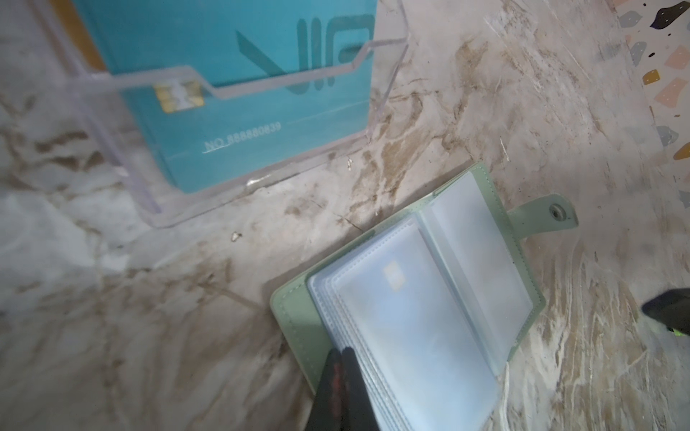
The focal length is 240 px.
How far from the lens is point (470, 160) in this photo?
17.0 cm

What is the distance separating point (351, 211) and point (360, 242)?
16 mm

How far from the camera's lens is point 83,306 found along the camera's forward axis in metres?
0.074

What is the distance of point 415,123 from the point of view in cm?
15.2

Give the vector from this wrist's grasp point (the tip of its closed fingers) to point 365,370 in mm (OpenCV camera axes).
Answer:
(11, 2, 2)

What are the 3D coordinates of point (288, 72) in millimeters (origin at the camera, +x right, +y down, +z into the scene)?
(-18, -49, 83)

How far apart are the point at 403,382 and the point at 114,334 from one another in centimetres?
10.5

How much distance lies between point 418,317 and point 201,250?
9.5 cm

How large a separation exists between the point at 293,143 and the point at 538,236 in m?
0.203

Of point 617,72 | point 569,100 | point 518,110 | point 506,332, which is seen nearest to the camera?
point 506,332

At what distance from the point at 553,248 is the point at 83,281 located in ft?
0.925

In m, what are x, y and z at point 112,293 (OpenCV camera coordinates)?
(-0.072, 0.020, 0.077)

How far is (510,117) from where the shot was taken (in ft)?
0.672

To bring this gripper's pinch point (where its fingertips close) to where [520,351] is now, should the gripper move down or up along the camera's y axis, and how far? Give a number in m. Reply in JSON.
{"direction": "down", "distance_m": 0.025}

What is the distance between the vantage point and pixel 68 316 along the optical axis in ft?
0.235

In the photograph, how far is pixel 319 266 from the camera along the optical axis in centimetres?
10.5

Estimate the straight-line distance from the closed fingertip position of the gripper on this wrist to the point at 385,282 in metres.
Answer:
0.037

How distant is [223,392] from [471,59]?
10.05 inches

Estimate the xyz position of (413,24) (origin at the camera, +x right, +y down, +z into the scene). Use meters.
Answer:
(0.051, -0.131, 0.169)

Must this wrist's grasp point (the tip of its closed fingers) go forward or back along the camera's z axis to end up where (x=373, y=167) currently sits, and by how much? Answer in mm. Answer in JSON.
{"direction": "forward", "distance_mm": 37}

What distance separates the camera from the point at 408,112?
0.151 meters

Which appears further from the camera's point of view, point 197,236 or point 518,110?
point 518,110

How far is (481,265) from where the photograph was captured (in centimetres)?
14.2

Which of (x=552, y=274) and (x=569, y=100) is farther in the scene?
(x=569, y=100)

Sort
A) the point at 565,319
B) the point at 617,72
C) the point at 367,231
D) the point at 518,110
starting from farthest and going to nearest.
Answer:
the point at 617,72
the point at 518,110
the point at 565,319
the point at 367,231

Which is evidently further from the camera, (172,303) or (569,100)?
(569,100)

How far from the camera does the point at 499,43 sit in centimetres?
21.9
